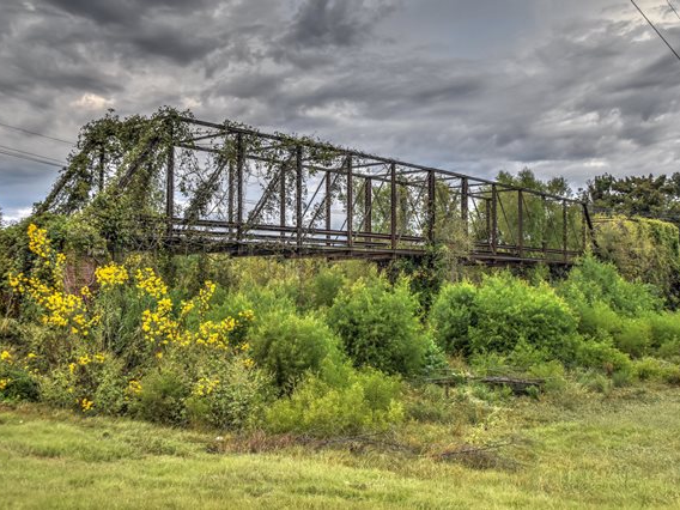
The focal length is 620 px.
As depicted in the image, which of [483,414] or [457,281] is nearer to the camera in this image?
[483,414]

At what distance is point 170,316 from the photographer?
512 inches

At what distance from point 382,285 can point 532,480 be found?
807cm

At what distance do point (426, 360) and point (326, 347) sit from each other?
14.9 ft

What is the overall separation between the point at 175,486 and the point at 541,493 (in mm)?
4002

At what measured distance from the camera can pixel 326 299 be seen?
17.3 m

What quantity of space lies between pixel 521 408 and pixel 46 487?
362 inches

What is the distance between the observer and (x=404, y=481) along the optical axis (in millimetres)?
7025

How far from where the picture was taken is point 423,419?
1125cm

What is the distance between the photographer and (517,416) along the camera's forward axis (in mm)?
11882

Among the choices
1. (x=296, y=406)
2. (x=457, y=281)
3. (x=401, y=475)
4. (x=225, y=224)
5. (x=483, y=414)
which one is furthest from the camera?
(x=457, y=281)

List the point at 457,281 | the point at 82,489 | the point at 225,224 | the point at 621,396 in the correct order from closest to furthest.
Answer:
the point at 82,489 → the point at 621,396 → the point at 225,224 → the point at 457,281

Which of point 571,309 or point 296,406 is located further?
point 571,309

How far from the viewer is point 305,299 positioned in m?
17.4

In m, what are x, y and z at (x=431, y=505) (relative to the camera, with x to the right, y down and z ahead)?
(0.92, 2.51, 6.17)

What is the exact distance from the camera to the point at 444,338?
18.2m

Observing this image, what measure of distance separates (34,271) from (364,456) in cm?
794

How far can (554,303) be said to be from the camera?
17.6m

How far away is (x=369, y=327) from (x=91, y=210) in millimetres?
6813

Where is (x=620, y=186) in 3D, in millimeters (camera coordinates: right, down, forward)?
(33156, -8127, 72305)

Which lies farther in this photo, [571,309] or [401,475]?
[571,309]

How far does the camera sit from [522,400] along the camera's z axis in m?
13.4

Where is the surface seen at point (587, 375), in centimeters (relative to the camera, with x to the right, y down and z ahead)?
(621, 302, 1539)
